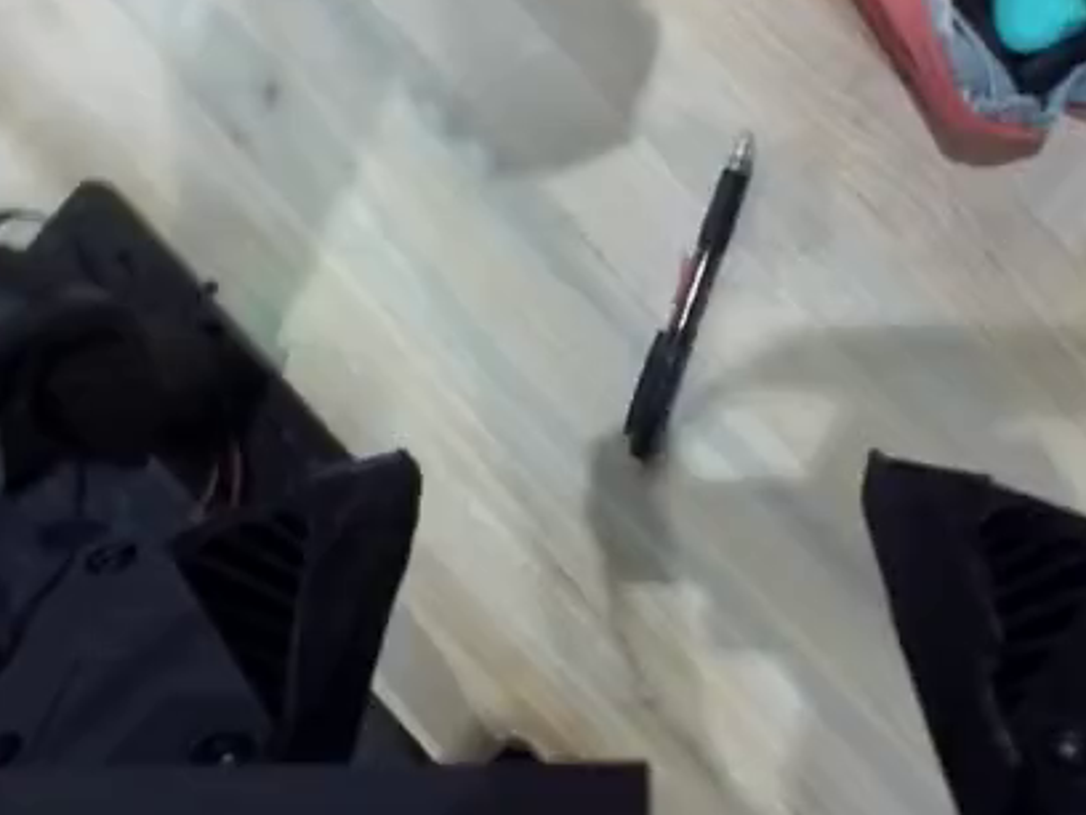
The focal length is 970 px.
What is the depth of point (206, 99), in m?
0.457
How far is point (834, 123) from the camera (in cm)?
40.1
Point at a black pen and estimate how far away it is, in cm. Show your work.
Pixel: (688, 294)
Edges: (635, 455), (743, 135)
Size in the image = sqrt((743 - 635)^2 + (455 - 135)^2) = 338 px
Actual size ≈ 14.2 cm
Distance = focal length * actual size / size in the image = 970 * 14.2 / 338 = 40.8 cm
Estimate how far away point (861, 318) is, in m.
0.405
